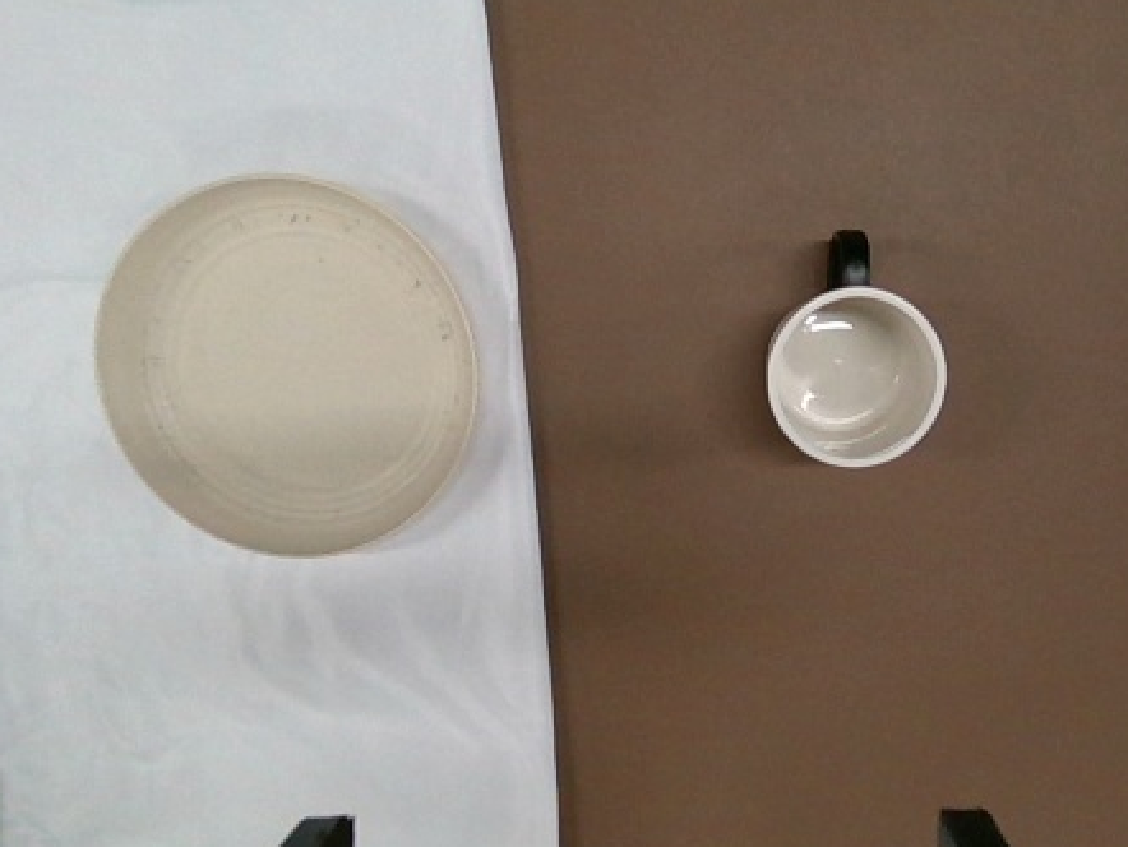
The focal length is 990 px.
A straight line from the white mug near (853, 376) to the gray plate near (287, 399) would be 34.8 cm long.
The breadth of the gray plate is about 22.6 cm.
